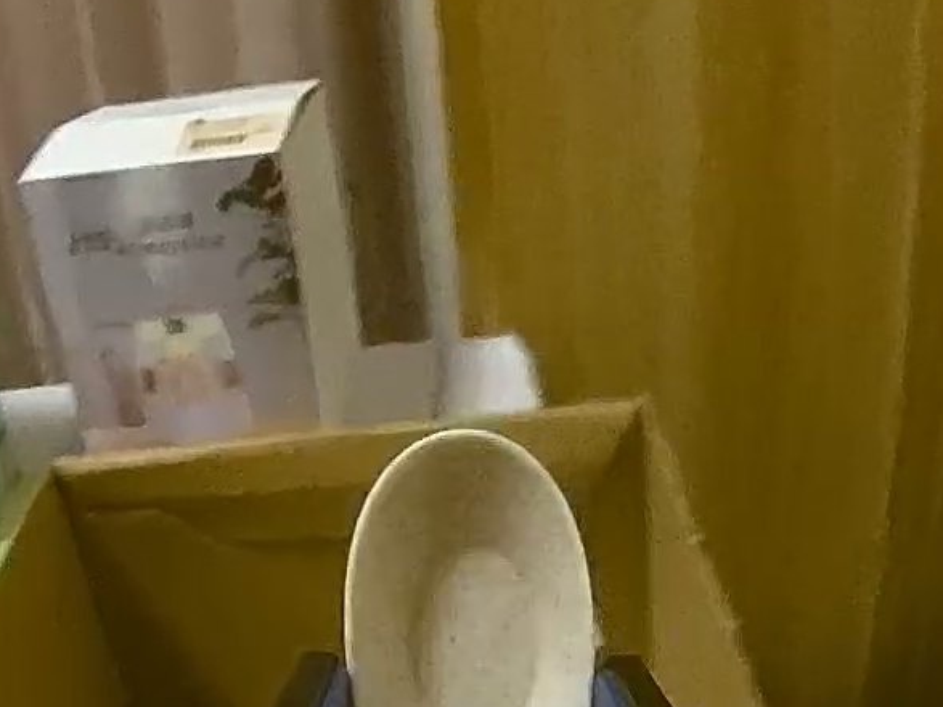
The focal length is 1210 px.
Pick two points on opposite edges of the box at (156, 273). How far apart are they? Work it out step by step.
Physical size: about 15.8 cm
Edge pixels: (45, 289), (349, 247)
Apparent size = sqrt((349 - 45)^2 + (289 - 247)^2) = 307 px
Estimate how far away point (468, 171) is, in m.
0.710
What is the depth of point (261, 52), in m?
1.431
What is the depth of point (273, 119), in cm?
56.5
